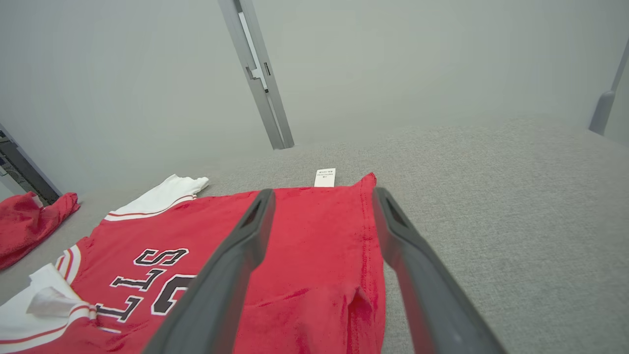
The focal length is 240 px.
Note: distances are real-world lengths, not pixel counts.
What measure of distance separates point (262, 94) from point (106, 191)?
459mm

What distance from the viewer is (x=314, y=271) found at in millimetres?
219

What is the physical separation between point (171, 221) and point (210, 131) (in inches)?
21.07

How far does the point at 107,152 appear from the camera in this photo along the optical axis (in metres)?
0.865

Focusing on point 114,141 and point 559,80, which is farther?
point 114,141

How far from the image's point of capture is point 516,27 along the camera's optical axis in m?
0.589

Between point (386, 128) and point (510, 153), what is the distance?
46.2 cm

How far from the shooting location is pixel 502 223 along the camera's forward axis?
222 millimetres

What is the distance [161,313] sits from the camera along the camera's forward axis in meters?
0.219

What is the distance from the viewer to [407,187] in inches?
11.46

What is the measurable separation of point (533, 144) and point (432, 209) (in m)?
0.195

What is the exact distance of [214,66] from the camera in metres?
0.691

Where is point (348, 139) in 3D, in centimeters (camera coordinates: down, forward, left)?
(-6.7, 45.3, -6.5)

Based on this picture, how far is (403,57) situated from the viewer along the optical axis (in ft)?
2.113

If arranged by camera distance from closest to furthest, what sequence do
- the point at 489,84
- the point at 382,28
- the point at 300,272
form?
the point at 300,272 → the point at 382,28 → the point at 489,84

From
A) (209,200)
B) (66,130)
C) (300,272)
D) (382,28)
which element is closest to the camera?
(300,272)

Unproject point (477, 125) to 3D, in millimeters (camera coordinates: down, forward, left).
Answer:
(-83, 392, -268)

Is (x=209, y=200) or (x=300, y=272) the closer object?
(x=300, y=272)

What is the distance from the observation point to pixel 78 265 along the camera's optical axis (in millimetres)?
297

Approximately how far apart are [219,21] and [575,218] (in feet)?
2.568

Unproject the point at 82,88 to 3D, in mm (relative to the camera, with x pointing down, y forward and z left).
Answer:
(-280, 743, 738)

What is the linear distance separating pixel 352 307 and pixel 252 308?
88mm
